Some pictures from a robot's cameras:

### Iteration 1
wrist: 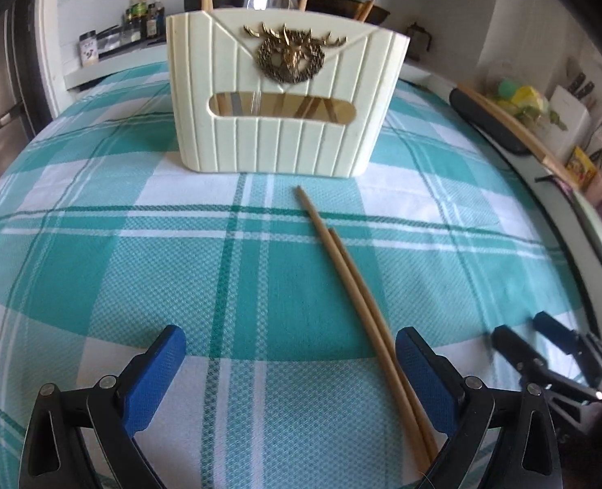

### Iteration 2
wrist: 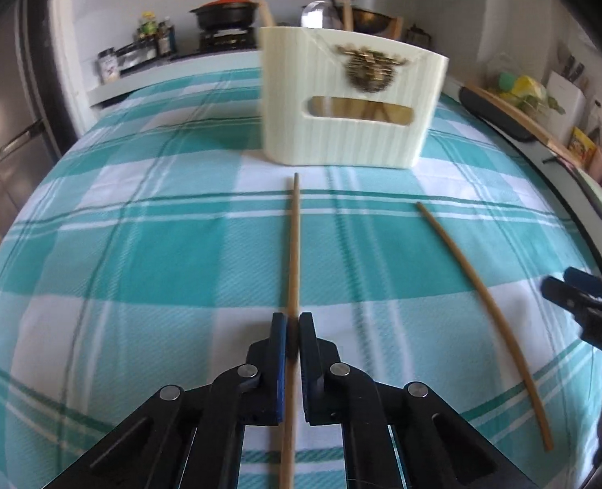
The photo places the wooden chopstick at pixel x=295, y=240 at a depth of 16 cm.
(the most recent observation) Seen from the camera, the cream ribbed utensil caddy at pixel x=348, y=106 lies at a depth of 18 cm.
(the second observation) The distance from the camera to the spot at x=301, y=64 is 15 cm.
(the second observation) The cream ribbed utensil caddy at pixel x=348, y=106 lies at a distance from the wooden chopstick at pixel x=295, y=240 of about 12 cm.
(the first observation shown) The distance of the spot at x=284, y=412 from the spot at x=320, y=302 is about 6 cm.
